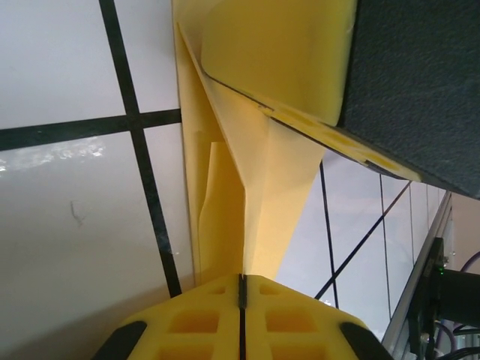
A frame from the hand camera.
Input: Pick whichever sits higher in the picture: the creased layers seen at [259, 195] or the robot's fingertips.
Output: the creased layers seen at [259, 195]
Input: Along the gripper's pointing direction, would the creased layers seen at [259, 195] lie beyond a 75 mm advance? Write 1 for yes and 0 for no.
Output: 0
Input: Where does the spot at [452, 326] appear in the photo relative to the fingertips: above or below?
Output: below
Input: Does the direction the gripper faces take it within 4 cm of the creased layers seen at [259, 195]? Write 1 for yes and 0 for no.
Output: 1
